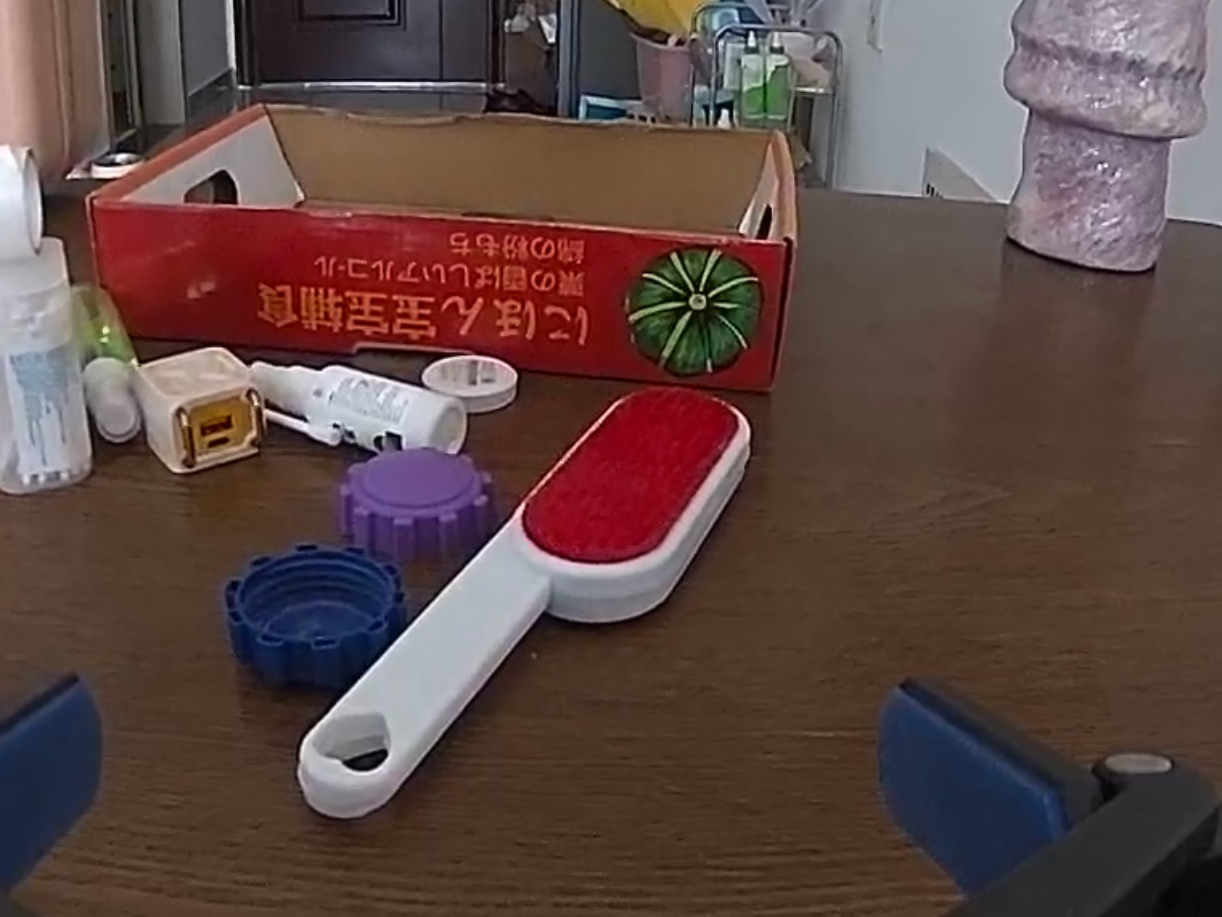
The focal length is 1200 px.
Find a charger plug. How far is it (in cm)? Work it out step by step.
Position in the image: (203, 419)
Edge pixels: (143, 425), (258, 394)
Size in the image = sqrt((258 - 143)^2 + (425 - 394)^2) = 119 px
Actual size: about 4.7 cm
Depth = focal length * actual size / size in the image = 1200 * 4.7 / 119 = 47.4 cm
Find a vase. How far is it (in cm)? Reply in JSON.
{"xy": [1111, 81], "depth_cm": 63.5}
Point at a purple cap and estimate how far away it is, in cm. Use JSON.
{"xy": [420, 499], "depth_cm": 40.5}
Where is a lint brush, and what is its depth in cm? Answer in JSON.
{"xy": [541, 563], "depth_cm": 35.9}
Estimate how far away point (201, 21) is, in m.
4.443
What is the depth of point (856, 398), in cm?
51.9
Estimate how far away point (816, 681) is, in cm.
34.2
